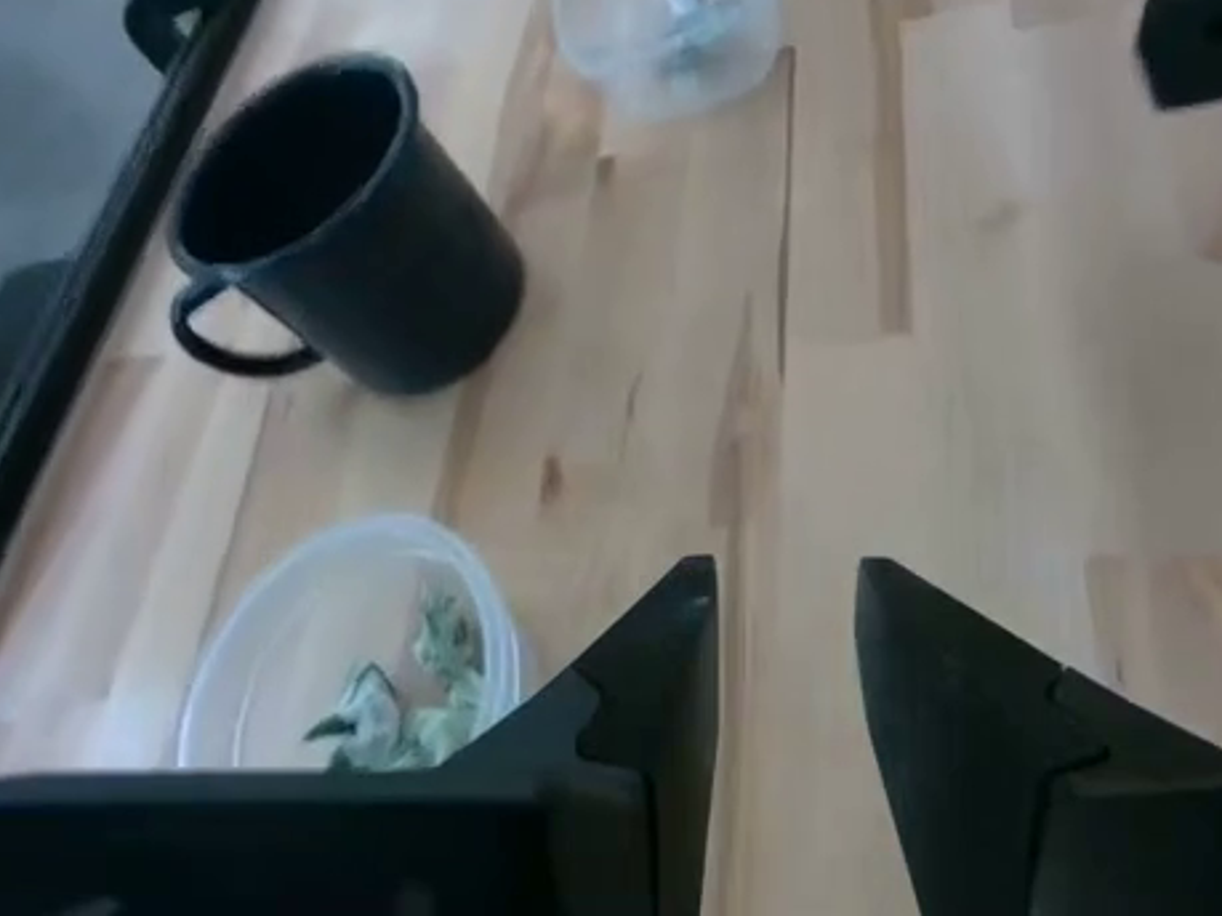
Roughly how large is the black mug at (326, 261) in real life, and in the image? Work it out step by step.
Real size ≈ 12.0 cm
Edge pixels: (234, 113), (410, 395)
Apparent size = √((410 − 234)² + (395 − 113)²) = 332 px
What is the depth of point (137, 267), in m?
0.455
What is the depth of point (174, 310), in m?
0.317
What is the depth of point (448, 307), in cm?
31.9
